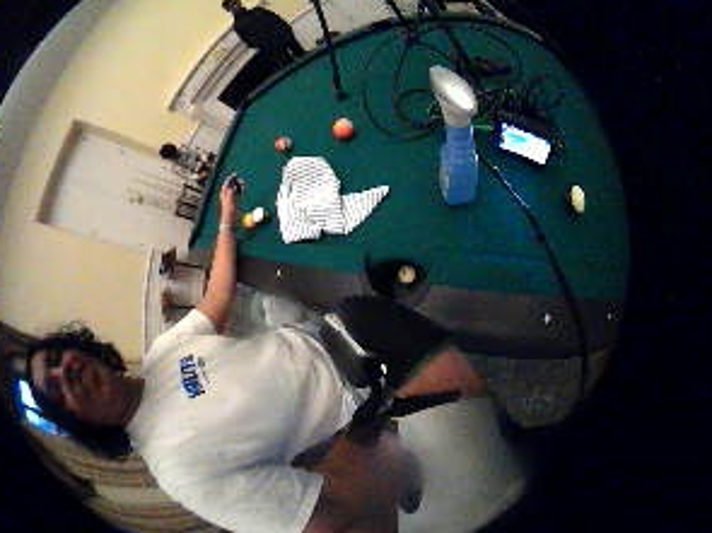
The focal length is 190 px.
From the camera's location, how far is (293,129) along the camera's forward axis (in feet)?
2.03

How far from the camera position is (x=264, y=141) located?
27.57 inches

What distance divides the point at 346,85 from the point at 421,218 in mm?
652

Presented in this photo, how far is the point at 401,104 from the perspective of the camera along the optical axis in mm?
426

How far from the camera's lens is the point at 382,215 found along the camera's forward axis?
413 millimetres

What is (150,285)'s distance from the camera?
1459 millimetres

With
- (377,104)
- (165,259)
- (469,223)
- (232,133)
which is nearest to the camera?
(469,223)

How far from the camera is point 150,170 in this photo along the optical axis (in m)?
1.42

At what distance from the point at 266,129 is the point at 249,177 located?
0.32 meters

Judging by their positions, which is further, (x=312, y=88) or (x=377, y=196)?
(x=312, y=88)

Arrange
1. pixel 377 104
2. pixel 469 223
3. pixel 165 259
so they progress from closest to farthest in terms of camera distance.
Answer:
pixel 469 223 → pixel 377 104 → pixel 165 259

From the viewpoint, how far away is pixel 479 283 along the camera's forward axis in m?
0.32

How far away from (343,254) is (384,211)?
135 mm

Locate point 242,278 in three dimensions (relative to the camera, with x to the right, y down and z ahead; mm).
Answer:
(-371, 46, 545)

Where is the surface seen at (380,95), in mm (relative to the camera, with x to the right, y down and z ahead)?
(113, -543, 465)

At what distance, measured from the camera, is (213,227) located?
2.469ft

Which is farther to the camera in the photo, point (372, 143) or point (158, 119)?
point (158, 119)

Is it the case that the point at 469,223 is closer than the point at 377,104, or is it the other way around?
the point at 469,223

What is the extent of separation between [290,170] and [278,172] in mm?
221

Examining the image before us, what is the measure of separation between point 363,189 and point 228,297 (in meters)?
0.49

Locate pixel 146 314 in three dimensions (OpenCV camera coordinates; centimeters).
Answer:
(-251.5, 70.5, 133.5)

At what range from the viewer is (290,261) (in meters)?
0.48

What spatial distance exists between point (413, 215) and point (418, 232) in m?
0.04
